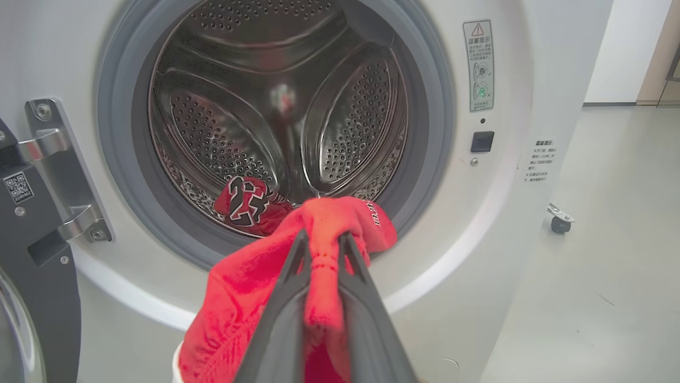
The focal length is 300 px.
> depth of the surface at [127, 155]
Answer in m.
About 0.240 m
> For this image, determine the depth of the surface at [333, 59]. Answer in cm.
About 51.7 cm
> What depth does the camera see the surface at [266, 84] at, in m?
About 0.548 m
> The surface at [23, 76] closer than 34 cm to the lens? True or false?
True
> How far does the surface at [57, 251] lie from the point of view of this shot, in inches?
About 8.5 in
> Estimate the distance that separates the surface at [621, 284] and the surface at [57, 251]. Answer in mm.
About 1093 mm
